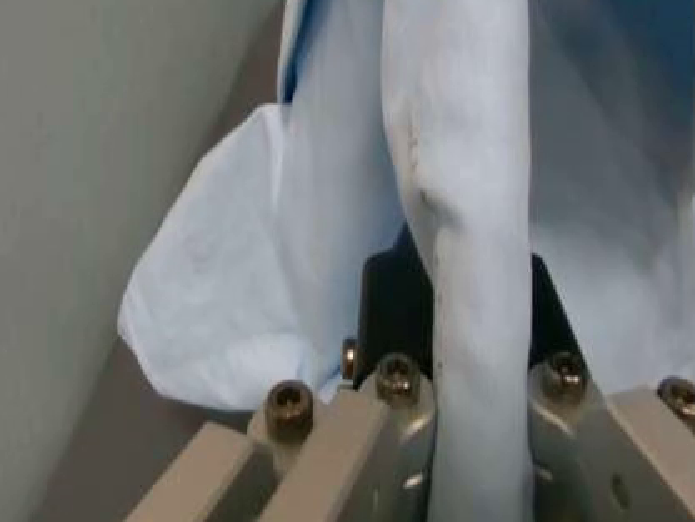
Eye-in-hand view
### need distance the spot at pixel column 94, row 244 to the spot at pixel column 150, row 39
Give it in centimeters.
18.4 centimeters

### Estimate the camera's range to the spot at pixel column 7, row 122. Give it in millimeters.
496 millimeters

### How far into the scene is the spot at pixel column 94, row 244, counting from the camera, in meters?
0.581 meters

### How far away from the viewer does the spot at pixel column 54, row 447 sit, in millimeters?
557 millimeters

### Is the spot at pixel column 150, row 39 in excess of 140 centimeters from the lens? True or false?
false

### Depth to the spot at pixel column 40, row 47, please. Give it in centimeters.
51.6 centimeters

